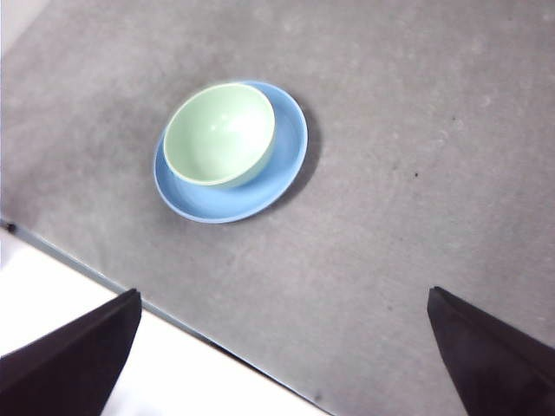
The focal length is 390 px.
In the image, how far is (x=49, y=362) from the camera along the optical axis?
82mm

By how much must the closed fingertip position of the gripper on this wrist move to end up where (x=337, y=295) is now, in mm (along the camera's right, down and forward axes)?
(53, 61, 276)

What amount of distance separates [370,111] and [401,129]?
0.046 metres

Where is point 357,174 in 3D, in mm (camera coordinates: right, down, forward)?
(84, -37, 447)

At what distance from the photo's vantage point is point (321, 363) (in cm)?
37.7

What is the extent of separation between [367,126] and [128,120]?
1.133ft

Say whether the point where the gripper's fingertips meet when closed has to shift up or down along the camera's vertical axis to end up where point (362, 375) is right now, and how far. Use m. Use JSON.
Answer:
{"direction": "down", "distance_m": 0.127}

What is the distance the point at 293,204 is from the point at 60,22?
0.603m

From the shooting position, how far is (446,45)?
490mm

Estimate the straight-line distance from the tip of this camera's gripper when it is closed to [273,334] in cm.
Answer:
29.4

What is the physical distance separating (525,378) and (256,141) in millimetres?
428

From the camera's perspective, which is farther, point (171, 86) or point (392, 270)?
point (171, 86)

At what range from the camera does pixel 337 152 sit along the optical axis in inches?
18.34

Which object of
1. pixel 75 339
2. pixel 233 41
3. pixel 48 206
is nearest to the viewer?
pixel 75 339

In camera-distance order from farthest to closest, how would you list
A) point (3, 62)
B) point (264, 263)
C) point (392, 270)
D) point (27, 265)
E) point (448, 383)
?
point (3, 62) → point (27, 265) → point (264, 263) → point (392, 270) → point (448, 383)

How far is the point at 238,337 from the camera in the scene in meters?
0.407

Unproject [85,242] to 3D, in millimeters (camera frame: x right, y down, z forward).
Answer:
(-255, 46, 505)

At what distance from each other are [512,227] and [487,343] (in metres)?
0.342

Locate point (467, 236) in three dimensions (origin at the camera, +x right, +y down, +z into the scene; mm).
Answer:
(182, 29, 391)

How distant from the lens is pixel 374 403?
35.3 centimetres

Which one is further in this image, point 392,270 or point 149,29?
point 149,29

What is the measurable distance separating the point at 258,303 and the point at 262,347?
0.143 feet

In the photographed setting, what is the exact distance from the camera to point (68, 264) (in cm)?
50.1

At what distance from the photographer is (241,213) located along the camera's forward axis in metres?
0.450

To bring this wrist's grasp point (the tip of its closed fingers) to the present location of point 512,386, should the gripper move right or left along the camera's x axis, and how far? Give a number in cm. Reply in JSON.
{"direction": "right", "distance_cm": 4.8}

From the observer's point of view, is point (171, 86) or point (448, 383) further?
point (171, 86)

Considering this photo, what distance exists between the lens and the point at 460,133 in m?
0.438
